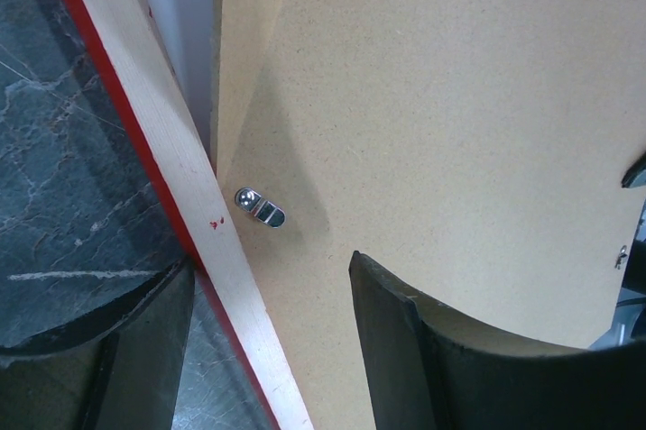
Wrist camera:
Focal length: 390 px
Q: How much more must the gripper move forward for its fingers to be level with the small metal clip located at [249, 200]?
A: 0.016 m
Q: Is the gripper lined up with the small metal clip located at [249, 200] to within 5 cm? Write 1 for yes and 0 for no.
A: 1
